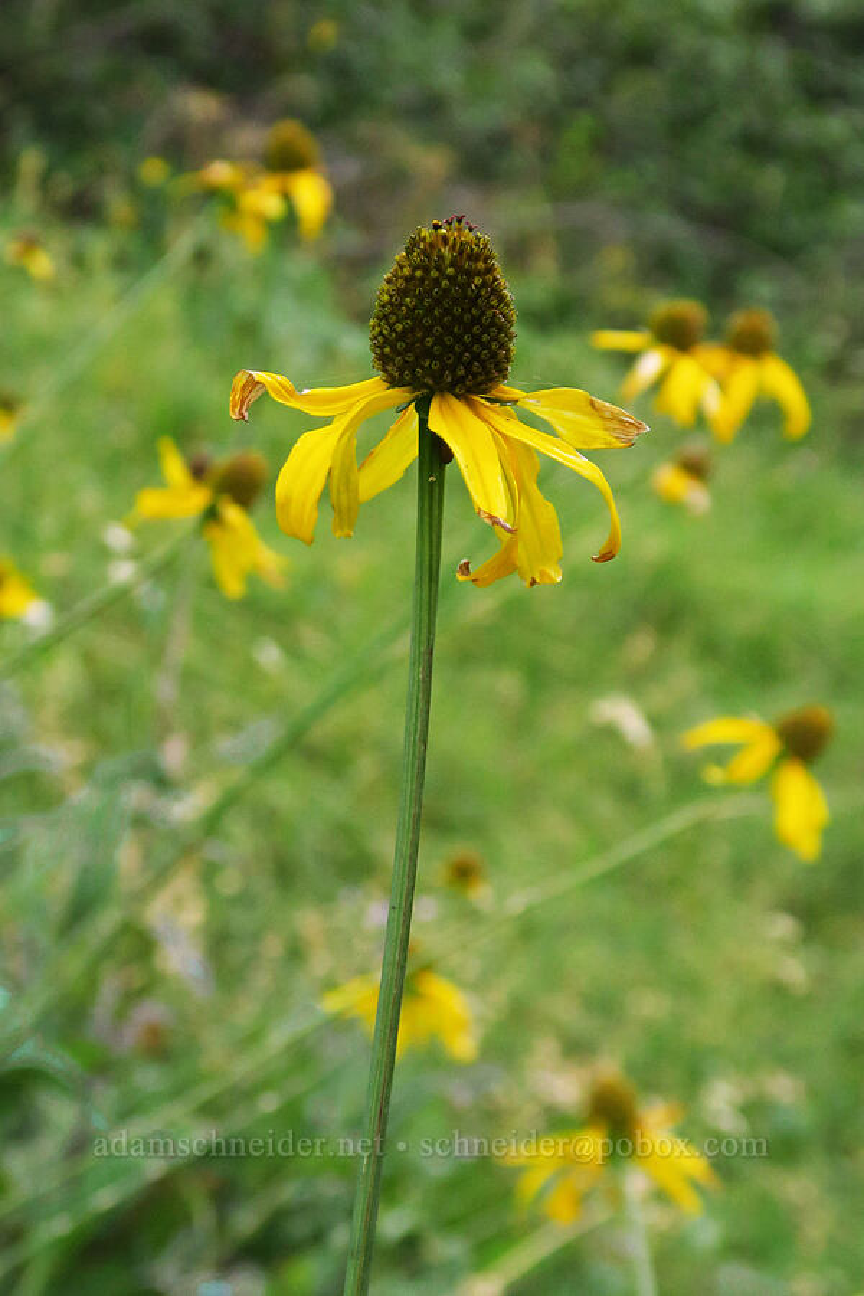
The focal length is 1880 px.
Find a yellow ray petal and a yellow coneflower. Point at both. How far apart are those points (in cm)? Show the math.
Yellow ray petal: at (304, 399), depth ≈ 27.7 cm
Yellow coneflower: at (455, 403), depth ≈ 27.6 cm
Gap in the image plane ≈ 2.2 cm
Depth gap = 27.7 - 27.6 = 0.1 cm
Total distance = √(gap in the image plane² + depth gap²) = √(2.2² + 0.1²) = 2.2 cm
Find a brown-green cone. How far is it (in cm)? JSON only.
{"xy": [444, 314], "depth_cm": 28.4}
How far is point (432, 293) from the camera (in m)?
0.288
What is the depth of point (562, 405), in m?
0.276
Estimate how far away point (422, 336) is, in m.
0.285
